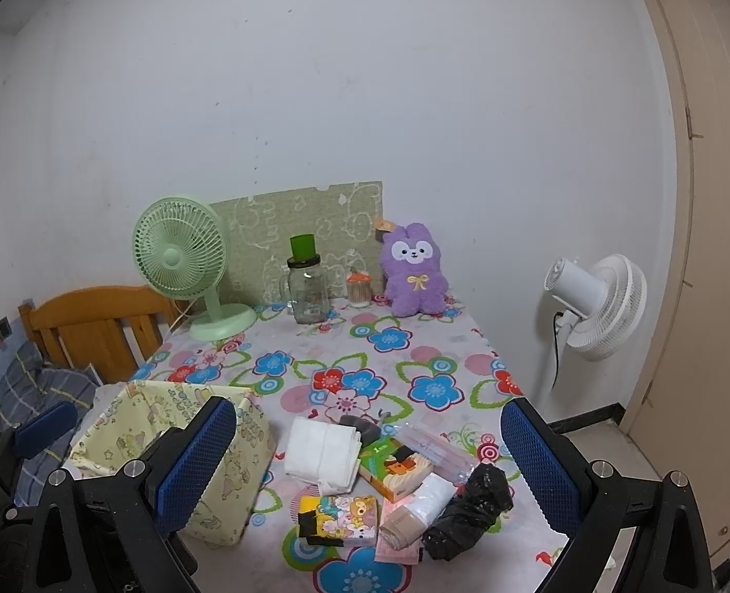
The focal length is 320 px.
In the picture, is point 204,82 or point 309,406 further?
point 204,82

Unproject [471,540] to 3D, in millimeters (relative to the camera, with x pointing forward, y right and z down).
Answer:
(207, 93, 212)

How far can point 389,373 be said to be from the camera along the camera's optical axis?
497 millimetres

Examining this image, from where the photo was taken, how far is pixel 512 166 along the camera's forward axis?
0.708 m

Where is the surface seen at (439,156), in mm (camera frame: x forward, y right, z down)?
(702, 176, -337)

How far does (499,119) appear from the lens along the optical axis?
0.661m

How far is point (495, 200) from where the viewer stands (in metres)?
0.742

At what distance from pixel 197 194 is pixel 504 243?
810 millimetres

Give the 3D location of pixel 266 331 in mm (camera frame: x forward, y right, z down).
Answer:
(678, -218, 75)

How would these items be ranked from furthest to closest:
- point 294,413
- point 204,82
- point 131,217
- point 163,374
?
point 131,217, point 204,82, point 163,374, point 294,413

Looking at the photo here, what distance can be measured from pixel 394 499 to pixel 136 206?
92.3 cm

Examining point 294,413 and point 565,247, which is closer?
point 294,413

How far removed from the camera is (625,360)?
0.946m

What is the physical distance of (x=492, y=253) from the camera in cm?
79.3

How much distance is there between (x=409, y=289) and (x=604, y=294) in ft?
1.628

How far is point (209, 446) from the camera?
88mm

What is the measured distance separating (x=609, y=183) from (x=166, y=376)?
1.245m

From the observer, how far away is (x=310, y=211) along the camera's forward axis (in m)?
0.745

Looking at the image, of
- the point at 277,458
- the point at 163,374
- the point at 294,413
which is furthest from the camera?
the point at 163,374

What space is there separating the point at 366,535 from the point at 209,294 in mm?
619

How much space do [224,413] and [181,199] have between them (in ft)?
1.817

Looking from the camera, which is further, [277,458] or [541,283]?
[541,283]

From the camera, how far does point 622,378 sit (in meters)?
0.983
